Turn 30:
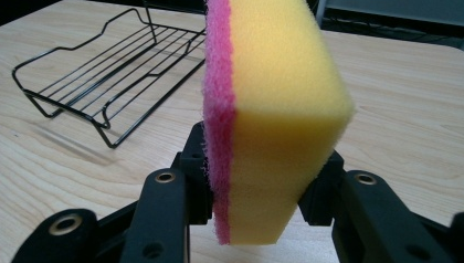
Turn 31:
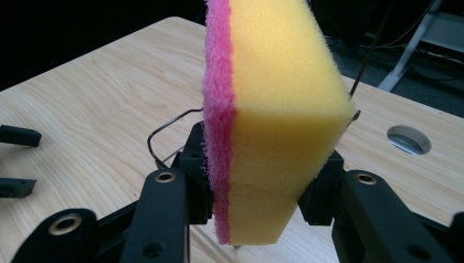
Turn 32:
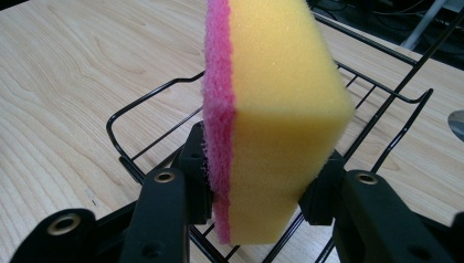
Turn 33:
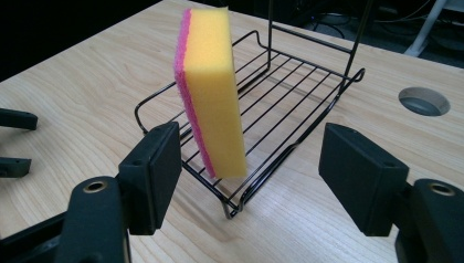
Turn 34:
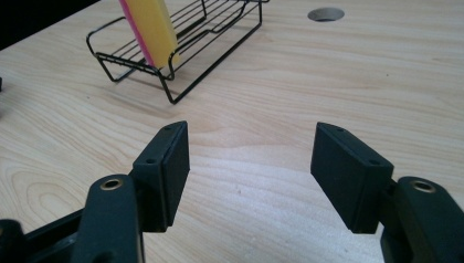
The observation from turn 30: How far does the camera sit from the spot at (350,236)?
6.9 cm
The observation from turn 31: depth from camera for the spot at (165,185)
6.9 cm
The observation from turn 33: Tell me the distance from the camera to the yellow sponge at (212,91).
12.2 cm
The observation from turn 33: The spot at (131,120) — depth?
30.7 cm
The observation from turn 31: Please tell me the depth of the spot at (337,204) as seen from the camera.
7.6 cm
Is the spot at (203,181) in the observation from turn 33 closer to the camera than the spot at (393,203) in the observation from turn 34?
No
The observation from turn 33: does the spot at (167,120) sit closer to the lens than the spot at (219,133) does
No
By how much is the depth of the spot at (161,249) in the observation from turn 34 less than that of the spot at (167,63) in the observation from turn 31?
28.6 cm
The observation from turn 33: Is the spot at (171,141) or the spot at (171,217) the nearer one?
The spot at (171,141)
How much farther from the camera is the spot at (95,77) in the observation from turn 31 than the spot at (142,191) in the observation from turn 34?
35.0 cm
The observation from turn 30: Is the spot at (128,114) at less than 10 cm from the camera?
No
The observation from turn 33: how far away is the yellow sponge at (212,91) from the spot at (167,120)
19.2 cm
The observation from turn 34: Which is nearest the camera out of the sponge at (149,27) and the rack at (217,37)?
The sponge
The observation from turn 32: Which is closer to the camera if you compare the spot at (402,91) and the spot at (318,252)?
The spot at (318,252)
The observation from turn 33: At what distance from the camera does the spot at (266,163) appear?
24.5 cm
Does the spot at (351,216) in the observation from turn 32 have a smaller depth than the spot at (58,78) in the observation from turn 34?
Yes
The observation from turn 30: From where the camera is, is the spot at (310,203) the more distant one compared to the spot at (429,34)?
No
